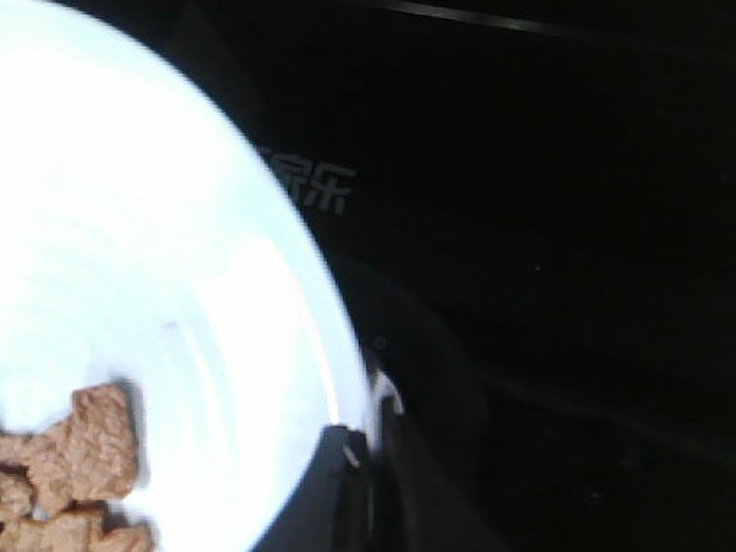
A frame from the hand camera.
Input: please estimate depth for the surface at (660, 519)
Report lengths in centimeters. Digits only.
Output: 17.8
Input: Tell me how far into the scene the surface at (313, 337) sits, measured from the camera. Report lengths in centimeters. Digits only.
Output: 11.6
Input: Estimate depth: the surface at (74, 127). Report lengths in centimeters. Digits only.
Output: 13.8
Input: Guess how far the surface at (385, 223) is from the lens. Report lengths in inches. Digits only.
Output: 8.4
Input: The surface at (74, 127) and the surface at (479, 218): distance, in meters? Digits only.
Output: 0.113
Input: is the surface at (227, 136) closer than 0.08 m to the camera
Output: No
